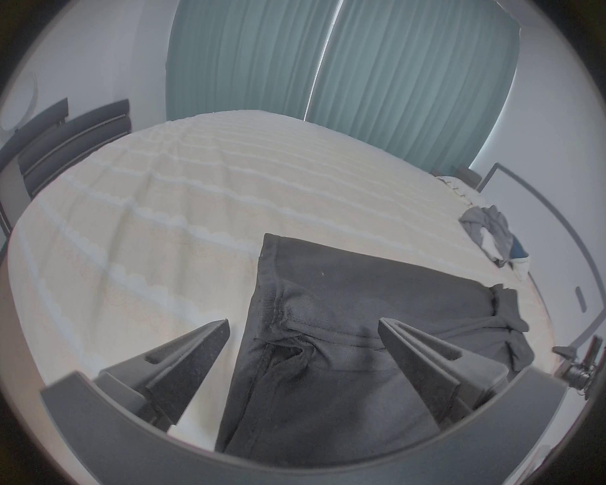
Point (184, 109) lies at roughly 47.7 inches from the camera.
From the lens, point (320, 100) is about 43.2 inches away.
The camera depth at point (357, 259) is 6.5 inches.
Looking at point (344, 95) and point (322, 261), the one further back is point (344, 95).
From the camera's viewpoint, the closer of point (384, 173) and point (203, 112) is point (384, 173).
A straight line from point (203, 112) to point (322, 261) would be 80.1 inches long.
